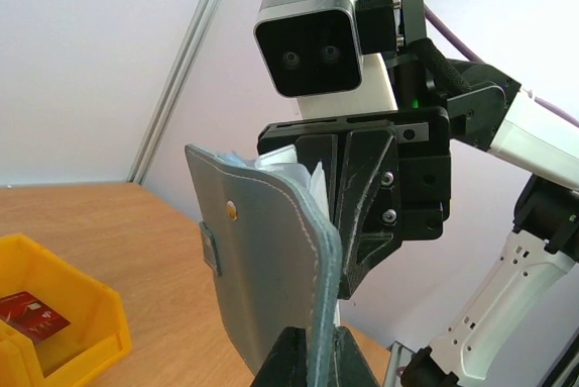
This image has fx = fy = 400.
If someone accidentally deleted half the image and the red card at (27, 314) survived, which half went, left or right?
right
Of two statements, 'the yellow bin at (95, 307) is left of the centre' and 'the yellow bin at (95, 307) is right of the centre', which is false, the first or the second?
the second
